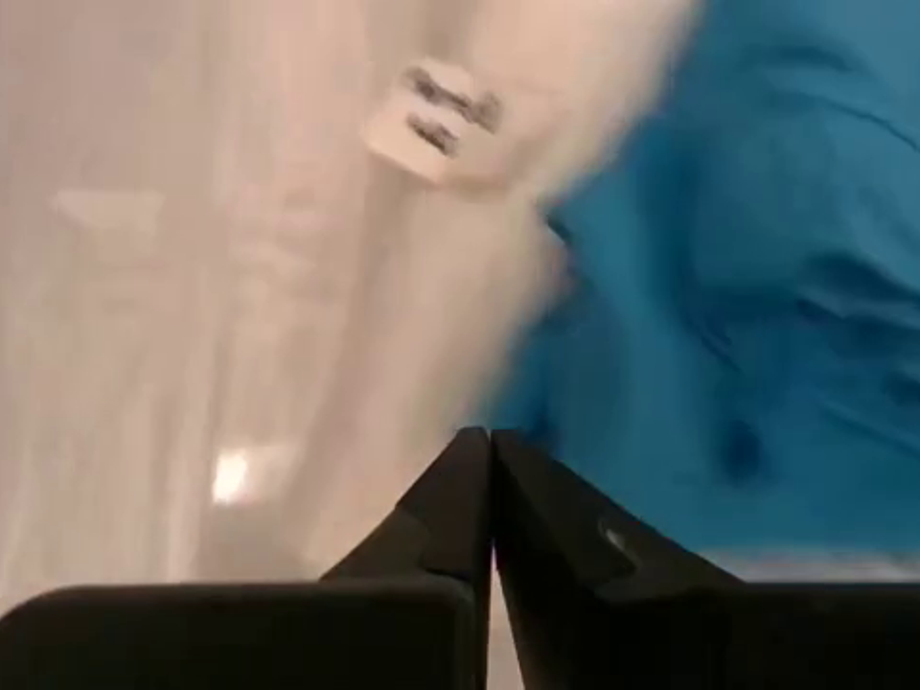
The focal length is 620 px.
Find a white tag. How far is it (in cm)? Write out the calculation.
Pixel: (457, 123)
Edges: (382, 106), (529, 149)
Apparent span = √((529 - 382)² + (149 - 106)²) = 153 px
Physical span ≈ 5.6 cm
Distance from the camera = focal length · physical span / apparent span = 620 · 5.6 / 153 = 22.7 cm
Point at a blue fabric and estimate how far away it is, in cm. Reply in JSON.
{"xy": [777, 380], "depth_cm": 19.7}
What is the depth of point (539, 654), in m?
0.076
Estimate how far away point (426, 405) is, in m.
0.204
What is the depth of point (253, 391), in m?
0.198
